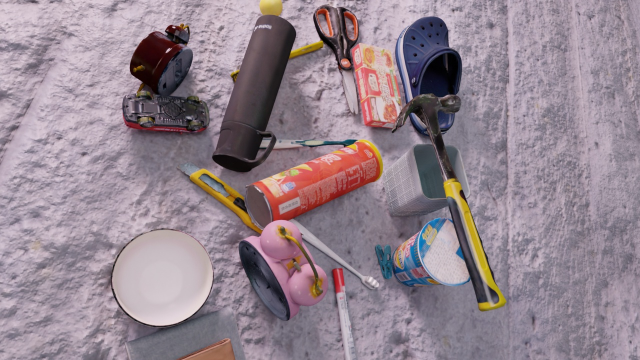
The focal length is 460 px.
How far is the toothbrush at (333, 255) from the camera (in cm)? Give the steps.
Edges: (289, 220), (377, 287)
Actual span across the line of sight ≈ 16.6 cm
Span in pixels = sqrt((377 - 289)^2 + (287 - 220)^2) = 111 px
Depth = focal length * actual span / span in pixels = 460 * 16.6 / 111 = 68.8 cm
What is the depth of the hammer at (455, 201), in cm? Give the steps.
Edges: (432, 93), (481, 311)
Actual span across the line of sight ≈ 32.1 cm
Span in pixels = sqrt((481 - 432)^2 + (311 - 93)^2) = 223 px
Depth = focal length * actual span / span in pixels = 460 * 32.1 / 223 = 66.2 cm
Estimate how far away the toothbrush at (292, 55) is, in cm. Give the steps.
Edges: (231, 77), (323, 42)
Actual span across the line of sight ≈ 16.7 cm
Span in pixels = sqrt((323 - 231)^2 + (77 - 42)^2) = 98 px
Depth = focal length * actual span / span in pixels = 460 * 16.7 / 98 = 78.4 cm
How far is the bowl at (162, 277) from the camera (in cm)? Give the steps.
Edges: (111, 277), (213, 277)
Actual span across the line of sight ≈ 12.7 cm
Span in pixels = 213 - 111 = 102 px
Depth = focal length * actual span / span in pixels = 460 * 12.7 / 102 = 57.3 cm
